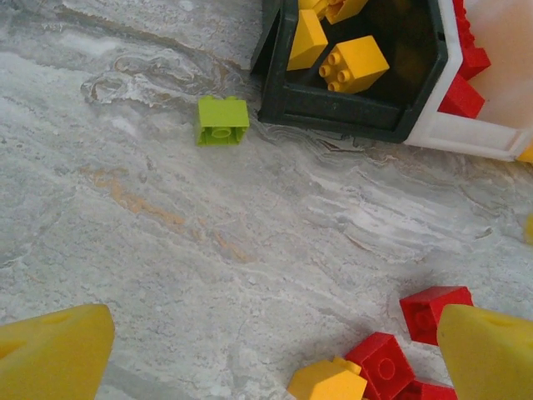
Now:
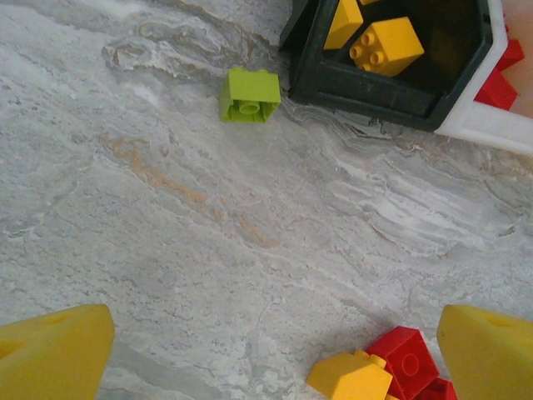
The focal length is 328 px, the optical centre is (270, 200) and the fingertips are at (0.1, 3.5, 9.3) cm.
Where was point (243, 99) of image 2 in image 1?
[213, 126]
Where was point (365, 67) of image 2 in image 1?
[334, 85]
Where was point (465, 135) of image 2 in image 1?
[434, 144]
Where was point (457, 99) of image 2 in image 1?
[421, 111]
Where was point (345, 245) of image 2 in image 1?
[321, 256]
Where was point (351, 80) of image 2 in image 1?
[315, 100]
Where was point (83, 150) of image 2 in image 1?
[66, 182]
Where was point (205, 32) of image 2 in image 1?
[178, 62]
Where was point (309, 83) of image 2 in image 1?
[275, 106]
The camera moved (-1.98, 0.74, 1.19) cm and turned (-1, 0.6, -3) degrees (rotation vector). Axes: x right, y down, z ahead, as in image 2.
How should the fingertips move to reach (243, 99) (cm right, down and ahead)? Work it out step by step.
In image 1: (213, 126)
Lens distortion: small
With the camera's turn undone = (213, 126) rotated by (1, -0.6, 3) degrees = (213, 117)
Shift in x = 213 - 243 = -30 px
Pixels from centre = 213 - 270 = -57 px
Depth = (focal length * move right - pixels from centre * move ahead) / shift = (328 * (-1.98) - (-57) * 1.19) / (-30) = (-649.44 - (-67.83)) / (-30) = -581.61 / (-30) = 19.4 cm
Right of the camera = (x - centre x) * depth / focal length = (243 - 270) * 19.4 / 328 = -1.6 cm
Down from the camera = (y - centre y) * depth / focal length = (99 - 200) * 19.4 / 328 = -6.0 cm
From the fingertips = (right, down, depth) - fingertips = (-1.6, -6.0, 19.4) - (0.1, 3.5, 9.3) = (-1.7, -9.5, 10.1) cm
Between the fingers? no
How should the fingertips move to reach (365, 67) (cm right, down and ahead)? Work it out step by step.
In image 1: (334, 85)
Lens distortion: small
With the camera's turn undone = (334, 85) rotated by (1, -0.6, 3) degrees = (337, 82)
Shift in x = 337 - 365 = -28 px
Pixels from centre = 337 - 270 = 67 px
Depth = (focal length * move right - pixels from centre * move ahead) / shift = (328 * (-1.98) - 67 * 1.19) / (-28) = (-649.44 - 79.73) / (-28) = -729.17 / (-28) = 26.0 cm
Right of the camera = (x - centre x) * depth / focal length = (365 - 270) * 26.0 / 328 = 7.5 cm
Down from the camera = (y - centre y) * depth / focal length = (67 - 200) * 26.0 / 328 = -10.5 cm
From the fingertips = (right, down, depth) - fingertips = (7.5, -10.5, 26.0) - (0.1, 3.5, 9.3) = (7.4, -14.0, 16.7) cm
Between the fingers? no
